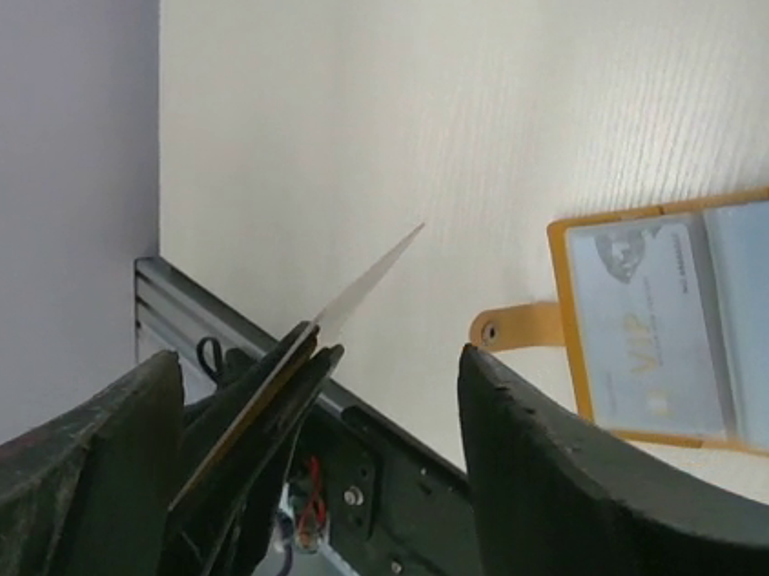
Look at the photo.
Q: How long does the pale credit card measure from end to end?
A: 91 mm.
